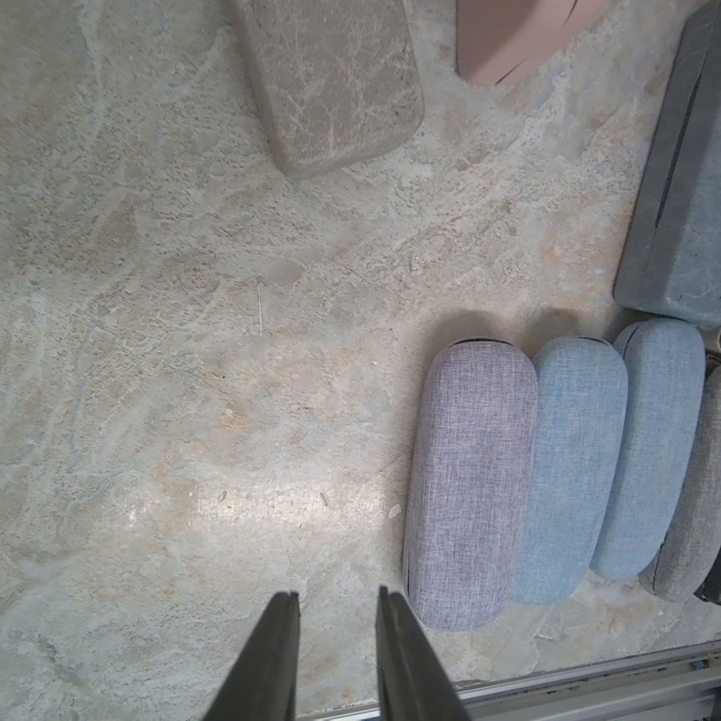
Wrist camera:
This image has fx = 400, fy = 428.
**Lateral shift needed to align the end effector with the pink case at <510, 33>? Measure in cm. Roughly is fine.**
right 7

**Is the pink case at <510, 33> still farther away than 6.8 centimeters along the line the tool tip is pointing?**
Yep.

